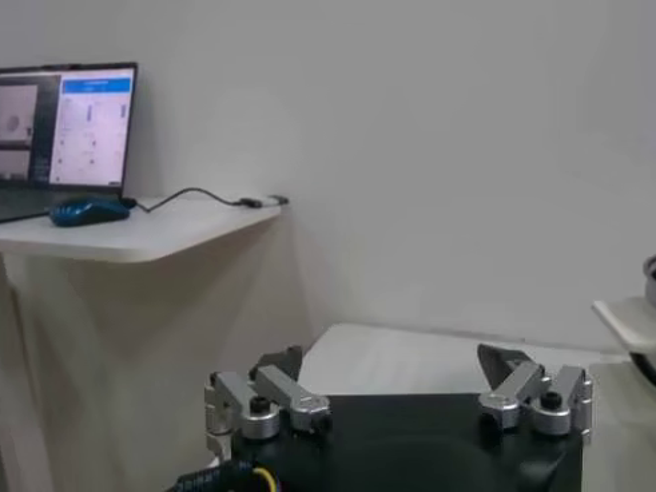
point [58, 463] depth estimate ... 116.4 cm
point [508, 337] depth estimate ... 69.2 cm
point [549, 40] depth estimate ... 58.7 cm
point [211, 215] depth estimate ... 67.4 cm
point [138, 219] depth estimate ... 64.6 cm
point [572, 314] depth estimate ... 64.8 cm
